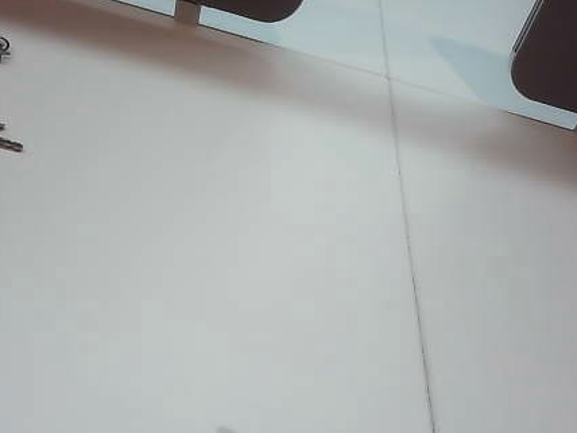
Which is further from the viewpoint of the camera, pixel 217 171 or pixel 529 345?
pixel 217 171

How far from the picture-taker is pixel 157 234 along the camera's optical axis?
324mm

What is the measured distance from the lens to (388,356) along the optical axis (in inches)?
11.67

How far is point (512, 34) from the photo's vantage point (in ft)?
2.833

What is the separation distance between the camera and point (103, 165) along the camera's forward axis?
14.27 inches

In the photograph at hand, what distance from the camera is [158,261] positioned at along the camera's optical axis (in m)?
0.308

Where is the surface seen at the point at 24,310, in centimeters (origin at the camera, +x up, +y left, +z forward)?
(-4.1, 11.4, 25.8)

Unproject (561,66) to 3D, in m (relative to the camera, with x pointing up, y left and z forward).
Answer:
(0.133, -0.243, 0.572)

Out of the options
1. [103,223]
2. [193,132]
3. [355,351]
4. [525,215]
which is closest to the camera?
[355,351]

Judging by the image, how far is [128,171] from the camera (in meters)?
0.364

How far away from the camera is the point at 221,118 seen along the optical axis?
451 mm

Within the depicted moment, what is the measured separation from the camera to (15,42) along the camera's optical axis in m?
0.463

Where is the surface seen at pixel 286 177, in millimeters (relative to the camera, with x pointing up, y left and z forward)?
(26, 1, 408)

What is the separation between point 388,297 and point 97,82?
0.860 ft

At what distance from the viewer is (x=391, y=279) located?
34.8cm

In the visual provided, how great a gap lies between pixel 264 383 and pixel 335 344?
0.153 feet

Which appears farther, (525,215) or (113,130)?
(525,215)

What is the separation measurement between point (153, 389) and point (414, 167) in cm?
29.0

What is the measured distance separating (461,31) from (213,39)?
1.248ft

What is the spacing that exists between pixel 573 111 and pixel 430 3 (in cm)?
35.6

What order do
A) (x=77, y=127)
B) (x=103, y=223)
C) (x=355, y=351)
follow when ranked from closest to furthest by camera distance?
(x=355, y=351) < (x=103, y=223) < (x=77, y=127)

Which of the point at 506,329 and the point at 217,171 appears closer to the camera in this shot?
the point at 506,329

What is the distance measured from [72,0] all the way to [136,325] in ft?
1.302
